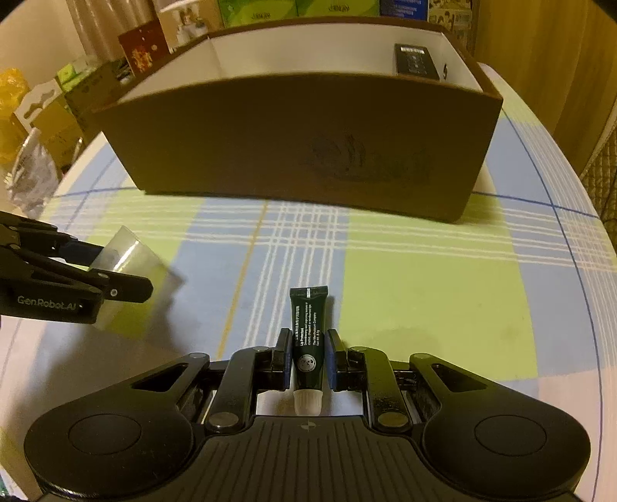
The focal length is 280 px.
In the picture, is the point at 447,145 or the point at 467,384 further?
the point at 447,145

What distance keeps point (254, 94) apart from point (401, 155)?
3.92 inches

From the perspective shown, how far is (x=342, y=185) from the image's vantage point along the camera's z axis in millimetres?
205

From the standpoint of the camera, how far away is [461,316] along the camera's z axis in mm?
168

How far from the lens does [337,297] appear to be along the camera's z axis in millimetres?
186

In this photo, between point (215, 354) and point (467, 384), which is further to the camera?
point (215, 354)

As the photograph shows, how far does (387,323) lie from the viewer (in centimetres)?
17.3

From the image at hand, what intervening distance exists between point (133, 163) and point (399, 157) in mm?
237

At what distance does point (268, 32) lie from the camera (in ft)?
0.931

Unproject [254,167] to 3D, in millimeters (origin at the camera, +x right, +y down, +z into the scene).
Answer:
(-40, -73, 208)

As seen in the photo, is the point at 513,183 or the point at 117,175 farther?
the point at 117,175

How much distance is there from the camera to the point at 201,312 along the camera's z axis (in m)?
0.191

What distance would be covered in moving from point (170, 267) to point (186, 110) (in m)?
0.123

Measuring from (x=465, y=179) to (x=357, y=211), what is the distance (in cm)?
8.9

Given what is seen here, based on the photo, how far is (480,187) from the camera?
0.224 meters

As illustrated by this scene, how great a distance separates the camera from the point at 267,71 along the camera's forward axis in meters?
0.338

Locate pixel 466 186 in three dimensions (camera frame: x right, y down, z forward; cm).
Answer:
(11.0, -5.2, 17.2)
